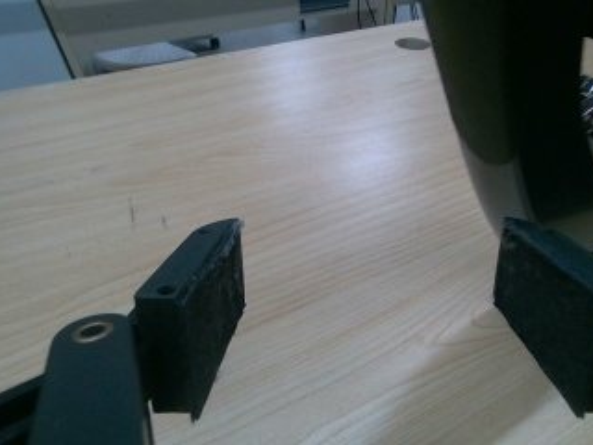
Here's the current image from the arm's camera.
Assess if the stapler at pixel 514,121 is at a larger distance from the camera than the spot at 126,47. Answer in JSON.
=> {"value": false}
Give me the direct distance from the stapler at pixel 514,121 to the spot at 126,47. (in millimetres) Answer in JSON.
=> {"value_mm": 1503}
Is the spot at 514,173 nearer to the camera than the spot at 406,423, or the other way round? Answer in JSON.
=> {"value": "spot at 514,173"}
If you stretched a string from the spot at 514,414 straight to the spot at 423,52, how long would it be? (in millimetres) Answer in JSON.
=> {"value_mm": 469}
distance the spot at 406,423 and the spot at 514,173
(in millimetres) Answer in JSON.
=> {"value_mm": 134}
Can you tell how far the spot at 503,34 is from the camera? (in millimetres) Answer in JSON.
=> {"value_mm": 83}
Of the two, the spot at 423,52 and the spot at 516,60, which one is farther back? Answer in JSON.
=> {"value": "spot at 423,52"}
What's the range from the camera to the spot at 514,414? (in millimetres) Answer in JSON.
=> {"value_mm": 185}
